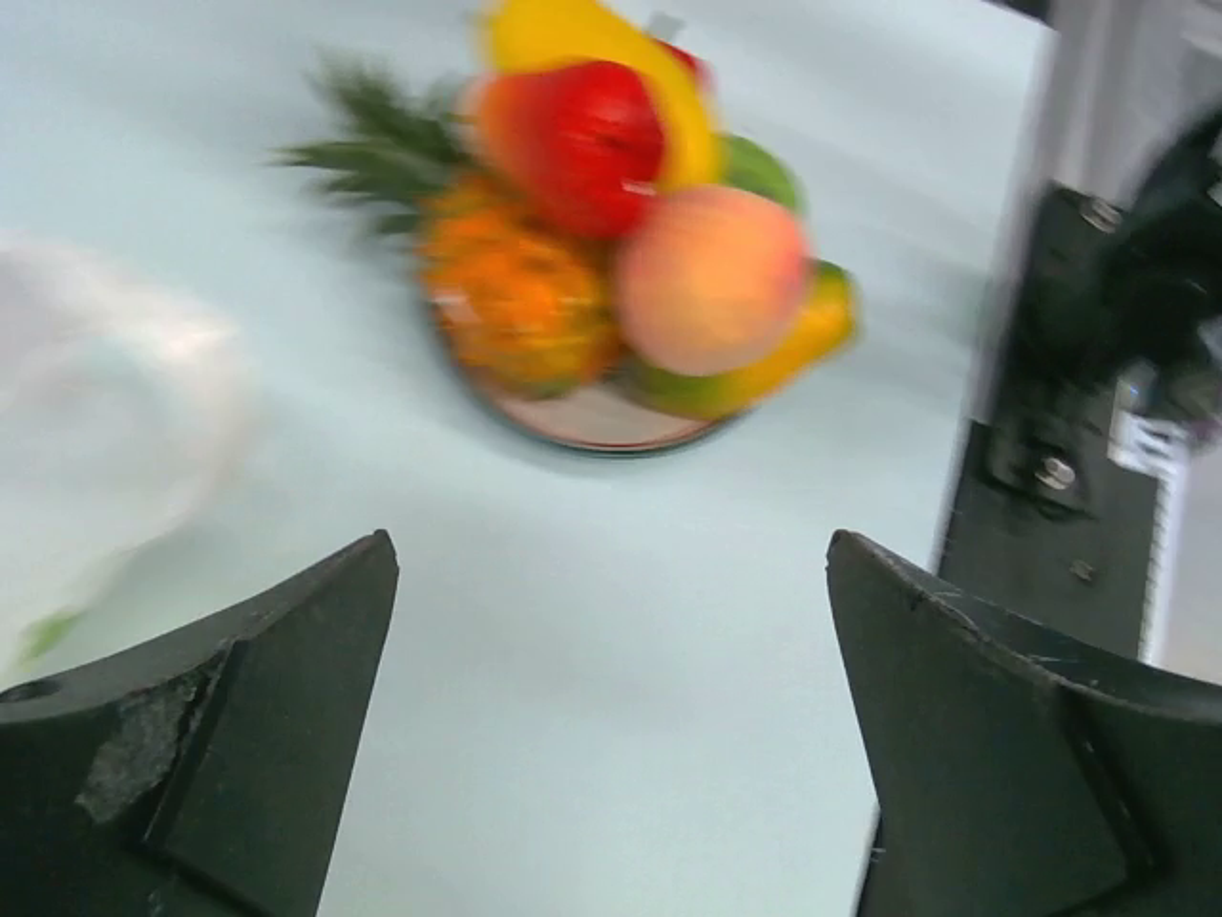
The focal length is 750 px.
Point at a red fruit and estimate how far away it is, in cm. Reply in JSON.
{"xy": [569, 132], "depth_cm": 25.0}
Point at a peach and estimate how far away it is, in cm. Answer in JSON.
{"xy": [715, 268], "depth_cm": 26.4}
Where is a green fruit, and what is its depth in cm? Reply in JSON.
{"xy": [753, 170], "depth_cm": 35.6}
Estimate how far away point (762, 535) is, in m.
0.390
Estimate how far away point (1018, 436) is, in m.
0.415
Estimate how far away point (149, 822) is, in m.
0.072
